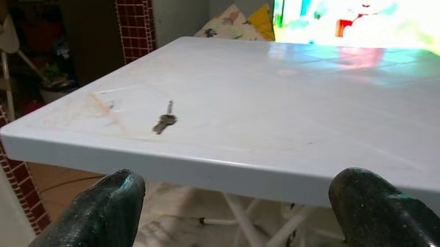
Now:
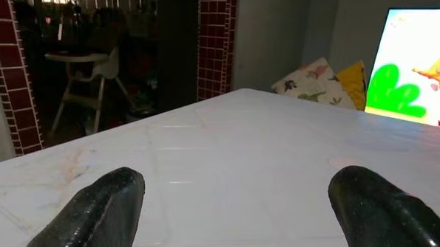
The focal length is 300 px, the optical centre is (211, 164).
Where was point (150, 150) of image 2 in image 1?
[150, 85]
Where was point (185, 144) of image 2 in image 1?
[172, 77]
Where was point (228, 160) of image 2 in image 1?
[213, 81]
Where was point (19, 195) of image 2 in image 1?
[80, 124]
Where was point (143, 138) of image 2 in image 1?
[134, 79]
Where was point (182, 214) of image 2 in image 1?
[210, 111]
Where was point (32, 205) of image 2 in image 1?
[99, 126]
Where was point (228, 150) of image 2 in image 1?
[208, 76]
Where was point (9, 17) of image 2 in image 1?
out of view
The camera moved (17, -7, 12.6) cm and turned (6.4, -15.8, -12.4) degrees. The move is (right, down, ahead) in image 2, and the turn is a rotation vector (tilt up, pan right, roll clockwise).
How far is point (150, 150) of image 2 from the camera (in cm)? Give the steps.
Same point in image 1: (150, 85)
Lens distortion: small
Without the rotation = (150, 85) rotated by (-6.4, 15.8, 12.4) degrees = (248, 119)
Disparity in x = 248 − 150 = 98 px
Pixels from centre = 248 − 211 = 37 px
Depth = (focal length × move right − pixels from centre × move ahead) ÷ disparity = (300 × 17 − 37 × 12.6) ÷ 98 = (5100 − 466.2) ÷ 98 = 4633.8 ÷ 98 = 47.3 cm
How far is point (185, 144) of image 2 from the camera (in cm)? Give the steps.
Same point in image 1: (172, 77)
Lens distortion: small
Without the rotation = (172, 77) rotated by (-6.4, 15.8, 12.4) degrees = (270, 114)
Disparity in x = 270 − 185 = 85 px
Pixels from centre = 270 − 211 = 59 px
Depth = (focal length × move right − pixels from centre × move ahead) ÷ disparity = (300 × 17 − 59 × 12.6) ÷ 85 = (5100 − 743.4) ÷ 85 = 4356.6 ÷ 85 = 51.3 cm
